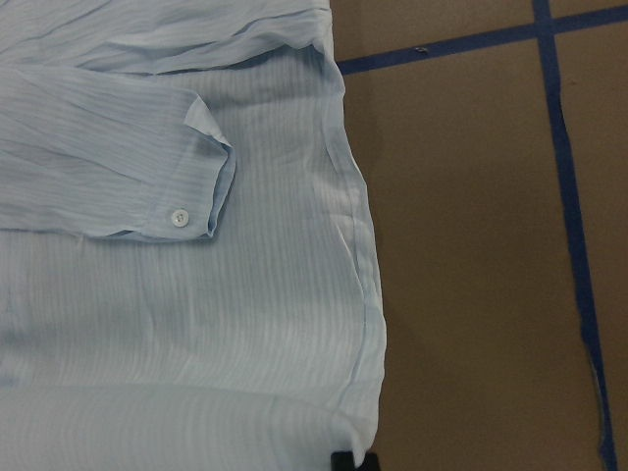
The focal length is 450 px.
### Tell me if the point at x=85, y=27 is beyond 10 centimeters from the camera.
yes

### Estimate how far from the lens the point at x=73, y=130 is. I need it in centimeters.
34

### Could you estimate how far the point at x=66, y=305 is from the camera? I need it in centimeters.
33

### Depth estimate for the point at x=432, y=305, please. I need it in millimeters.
286

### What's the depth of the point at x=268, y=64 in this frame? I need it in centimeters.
31

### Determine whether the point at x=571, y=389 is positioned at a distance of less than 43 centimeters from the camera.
yes

